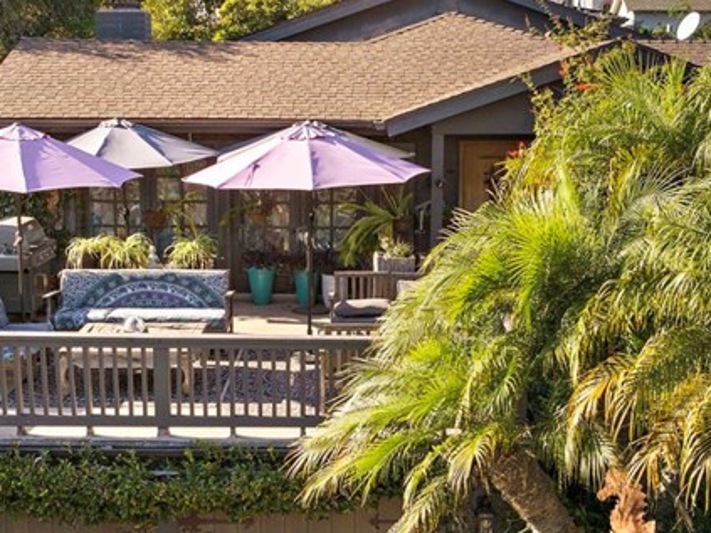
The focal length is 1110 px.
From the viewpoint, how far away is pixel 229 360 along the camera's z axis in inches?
347

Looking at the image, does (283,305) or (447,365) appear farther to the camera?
(283,305)

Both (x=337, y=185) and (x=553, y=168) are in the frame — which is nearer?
(x=553, y=168)

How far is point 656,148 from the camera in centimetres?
789

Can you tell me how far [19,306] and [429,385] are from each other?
7.14m

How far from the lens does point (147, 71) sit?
551 inches

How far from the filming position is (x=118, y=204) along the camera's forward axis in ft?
44.0

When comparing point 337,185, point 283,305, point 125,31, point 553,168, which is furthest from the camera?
point 125,31

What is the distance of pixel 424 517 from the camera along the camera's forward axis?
6957mm

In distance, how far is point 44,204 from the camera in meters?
13.5

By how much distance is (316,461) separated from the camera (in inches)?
340

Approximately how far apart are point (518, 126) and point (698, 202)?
5.82 m

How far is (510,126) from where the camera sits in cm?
1228

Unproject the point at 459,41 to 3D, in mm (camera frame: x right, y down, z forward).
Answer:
(1378, -2967, 14824)

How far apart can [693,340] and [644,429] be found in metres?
1.15

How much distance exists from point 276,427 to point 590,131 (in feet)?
10.9

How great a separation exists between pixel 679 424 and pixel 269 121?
7.43 meters

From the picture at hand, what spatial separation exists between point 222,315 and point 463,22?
6.96 metres

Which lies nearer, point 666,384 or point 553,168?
point 666,384

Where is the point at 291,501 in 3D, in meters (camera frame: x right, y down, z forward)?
(-0.51, 1.87, 8.78)

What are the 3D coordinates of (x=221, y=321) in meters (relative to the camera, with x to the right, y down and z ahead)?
(-1.24, 0.51, 10.26)

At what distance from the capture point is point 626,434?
7.64 meters

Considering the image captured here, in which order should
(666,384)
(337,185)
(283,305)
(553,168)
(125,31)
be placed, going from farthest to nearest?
(125,31), (283,305), (337,185), (553,168), (666,384)
